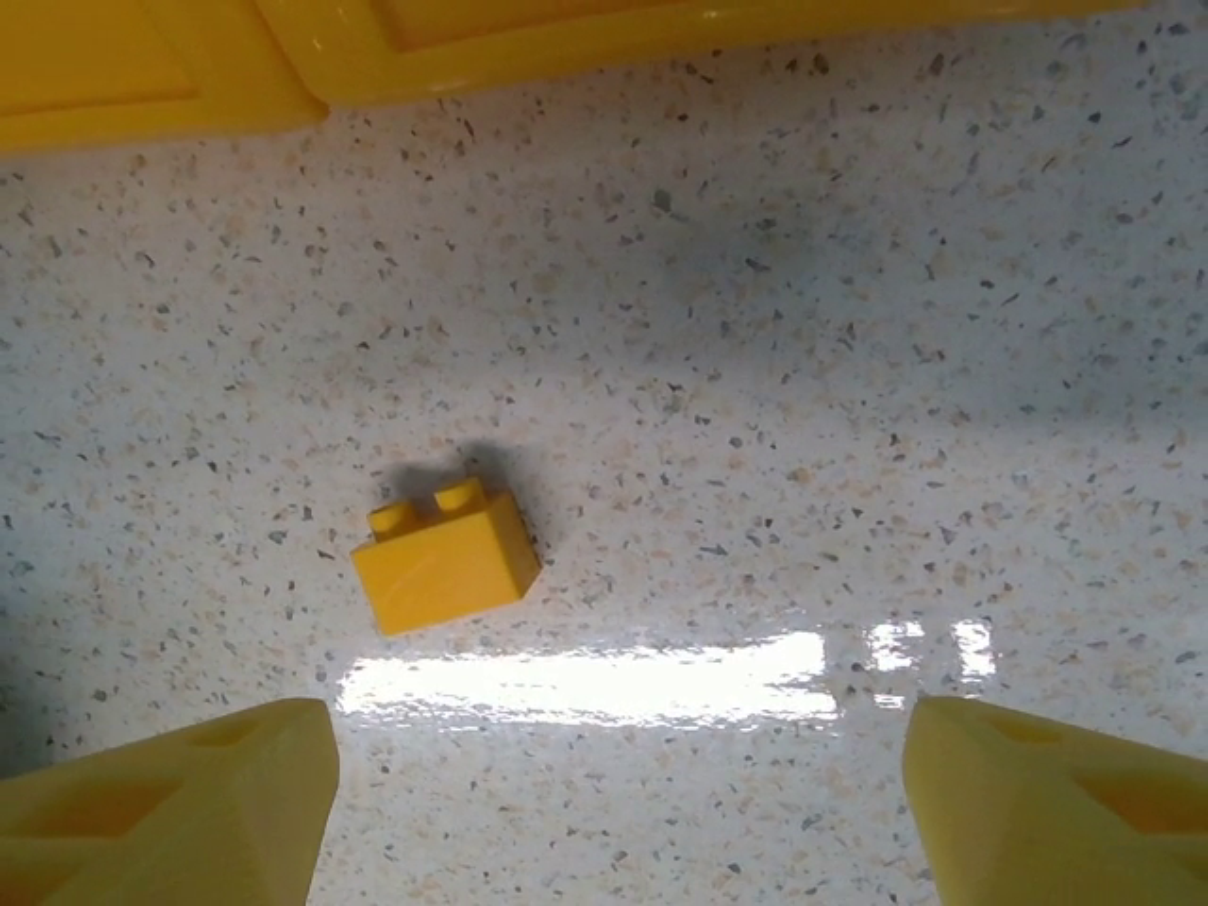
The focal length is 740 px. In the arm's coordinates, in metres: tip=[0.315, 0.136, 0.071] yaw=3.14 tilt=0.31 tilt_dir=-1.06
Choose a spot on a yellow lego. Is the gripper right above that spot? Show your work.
Yellow lego: pixel (455, 561)
Where the gripper would land: (662, 572)
Error right in the picture ≈ -0.038 m
Error up in the picture ≈ 0.006 m
Picture right, in the arm's axes = (cos(yaw), sin(yaw)) = (cos(3.14), sin(3.14)) = (-1.000, 0.002)
Picture up, in the arm's axes = (-sin(yaw), cos(yaw)) = (-0.002, -1.000)
Move = error right × picture right + error up × picture up = -0.038 × (-1.000, 0.002) + 0.006 × (-0.002, -1.000) = (0.038, -0.006) m
Goal = tip + move = (0.315, 0.136) + (0.038, -0.006) = (0.353, 0.130) m
Length of the move = √(0.038² + (-0.006)²) = 0.038 m
Lined up (within 0.02 m)? 0.038 ≥ 0.02, so no
